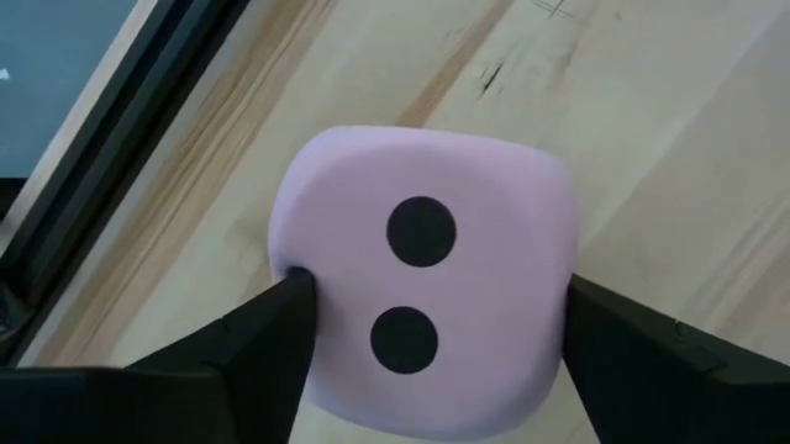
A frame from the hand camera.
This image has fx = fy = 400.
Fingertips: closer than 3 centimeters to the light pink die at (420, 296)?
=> Yes.
